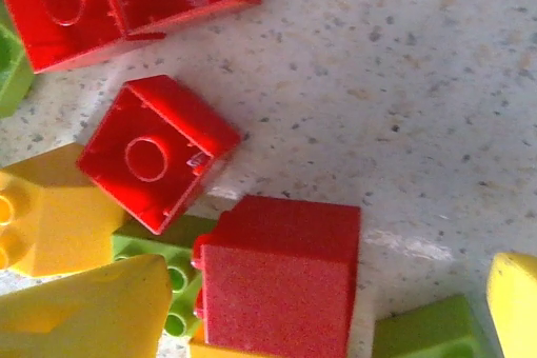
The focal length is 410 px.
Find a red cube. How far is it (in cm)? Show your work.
Location: (159, 143)
Edges: (113, 196), (197, 96)
Size in the image = √((197 − 113)² + (196 − 96)²) = 131 px
Physical size ≈ 3.7 cm
Distance = focal length × physical size / size in the image = 410 × 3.7 / 131 = 11.6 cm
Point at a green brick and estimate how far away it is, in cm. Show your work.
Location: (438, 336)
Edges: (375, 332), (482, 332)
Size in the image = 482 − 375 = 107 px
Physical size ≈ 3.2 cm
Distance = focal length × physical size / size in the image = 410 × 3.2 / 107 = 12.3 cm
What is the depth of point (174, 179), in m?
0.12
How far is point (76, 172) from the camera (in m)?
0.13
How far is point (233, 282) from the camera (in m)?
0.10
